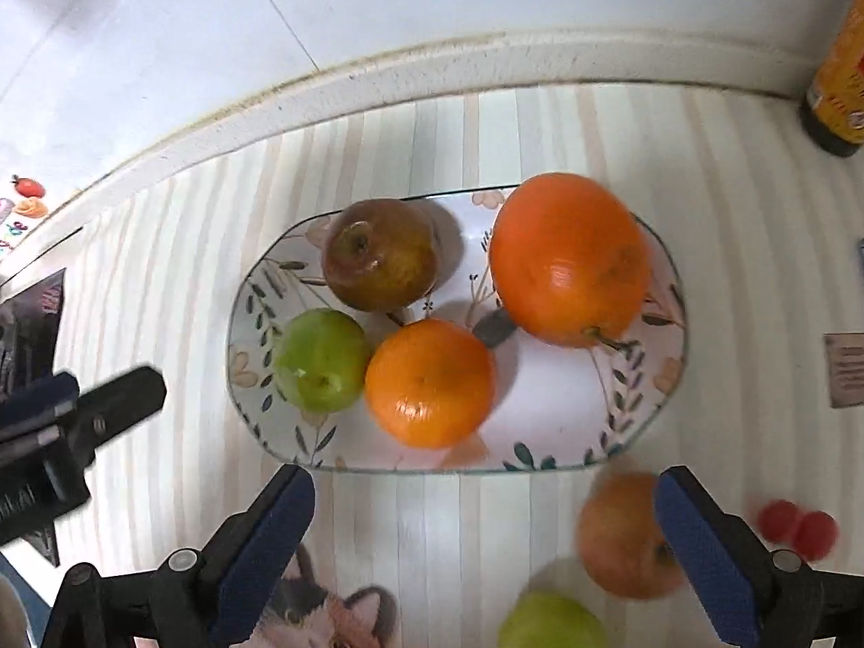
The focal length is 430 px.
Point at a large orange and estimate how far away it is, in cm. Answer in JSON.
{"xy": [569, 258], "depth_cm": 16.9}
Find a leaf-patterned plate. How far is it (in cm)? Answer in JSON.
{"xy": [555, 419], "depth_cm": 22.4}
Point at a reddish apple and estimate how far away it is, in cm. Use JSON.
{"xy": [624, 537], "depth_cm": 16.4}
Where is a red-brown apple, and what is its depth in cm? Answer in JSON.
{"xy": [382, 256], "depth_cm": 20.2}
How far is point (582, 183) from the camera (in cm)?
17.8
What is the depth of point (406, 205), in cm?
21.1
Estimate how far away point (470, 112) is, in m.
0.284
